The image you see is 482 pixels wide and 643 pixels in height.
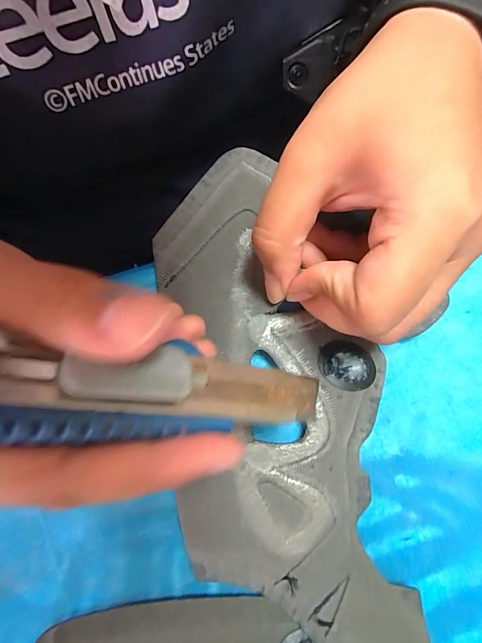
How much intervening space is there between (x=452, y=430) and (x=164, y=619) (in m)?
0.136

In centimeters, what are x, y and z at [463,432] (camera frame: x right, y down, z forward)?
(9.4, 4.7, 14.8)

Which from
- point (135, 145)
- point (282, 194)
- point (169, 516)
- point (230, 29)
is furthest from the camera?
point (135, 145)

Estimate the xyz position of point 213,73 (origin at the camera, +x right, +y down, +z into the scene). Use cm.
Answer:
(-1.4, -12.8, 18.3)

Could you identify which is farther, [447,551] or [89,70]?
[89,70]

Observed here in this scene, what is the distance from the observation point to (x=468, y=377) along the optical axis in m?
0.152

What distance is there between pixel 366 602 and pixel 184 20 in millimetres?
253

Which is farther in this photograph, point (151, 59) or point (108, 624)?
point (151, 59)

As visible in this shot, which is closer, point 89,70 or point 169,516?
point 169,516

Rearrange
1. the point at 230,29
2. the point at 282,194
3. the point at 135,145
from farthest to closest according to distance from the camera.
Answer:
1. the point at 135,145
2. the point at 230,29
3. the point at 282,194

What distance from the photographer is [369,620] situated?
13.2 cm

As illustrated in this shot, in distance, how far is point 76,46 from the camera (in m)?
0.164

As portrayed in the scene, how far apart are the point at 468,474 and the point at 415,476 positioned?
2.1 centimetres

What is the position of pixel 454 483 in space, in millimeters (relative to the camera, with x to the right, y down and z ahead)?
(89, 68, 147)

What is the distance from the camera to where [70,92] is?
173 millimetres

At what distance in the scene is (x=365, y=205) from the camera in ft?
0.374

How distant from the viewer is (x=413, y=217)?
9.9 cm

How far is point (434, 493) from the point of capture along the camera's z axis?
0.149 m

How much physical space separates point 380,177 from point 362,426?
0.094 metres

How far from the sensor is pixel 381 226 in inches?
4.21

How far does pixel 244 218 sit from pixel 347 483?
0.120 metres

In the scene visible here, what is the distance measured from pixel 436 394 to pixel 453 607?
8.5cm

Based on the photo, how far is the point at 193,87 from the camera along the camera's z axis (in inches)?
7.19
